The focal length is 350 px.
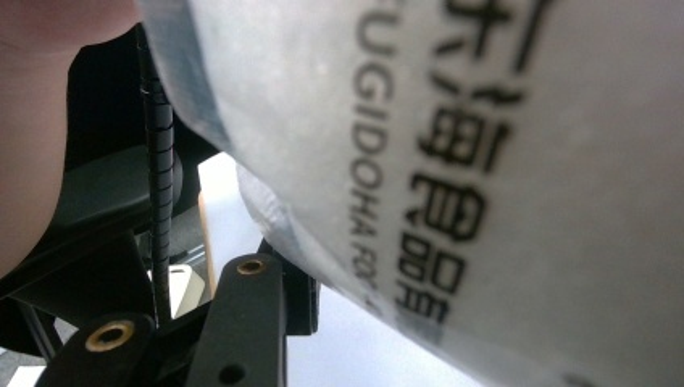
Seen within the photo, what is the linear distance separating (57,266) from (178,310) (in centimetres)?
91.4

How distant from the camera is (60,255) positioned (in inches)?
9.59

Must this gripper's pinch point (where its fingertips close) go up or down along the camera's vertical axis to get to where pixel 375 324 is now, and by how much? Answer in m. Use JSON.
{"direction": "down", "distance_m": 0.070}

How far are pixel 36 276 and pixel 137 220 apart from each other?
8.3 cm

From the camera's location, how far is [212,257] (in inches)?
11.75

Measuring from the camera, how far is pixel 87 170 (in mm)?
276

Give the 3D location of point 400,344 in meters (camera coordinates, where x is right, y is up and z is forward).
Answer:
(0.034, -0.085, 0.198)

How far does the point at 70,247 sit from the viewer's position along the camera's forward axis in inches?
9.55

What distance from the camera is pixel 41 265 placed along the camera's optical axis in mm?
243

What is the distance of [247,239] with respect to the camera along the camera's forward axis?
0.974 ft

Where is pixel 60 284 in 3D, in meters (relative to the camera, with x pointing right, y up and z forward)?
(-0.214, -0.069, 0.265)

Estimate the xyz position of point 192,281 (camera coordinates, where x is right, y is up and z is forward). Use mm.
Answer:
(-472, -278, 1116)

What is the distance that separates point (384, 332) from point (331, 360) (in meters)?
0.035

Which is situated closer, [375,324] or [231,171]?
[375,324]

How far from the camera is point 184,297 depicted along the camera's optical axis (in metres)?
1.075

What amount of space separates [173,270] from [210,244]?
95.8cm

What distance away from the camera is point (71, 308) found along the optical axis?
28.3 centimetres

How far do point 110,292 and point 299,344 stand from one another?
182 mm

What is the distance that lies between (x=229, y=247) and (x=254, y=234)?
0.024 meters

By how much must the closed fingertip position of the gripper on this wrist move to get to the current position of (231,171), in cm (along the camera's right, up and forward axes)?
(-12.5, 3.2, 25.9)

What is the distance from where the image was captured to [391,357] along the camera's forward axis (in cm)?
19.5
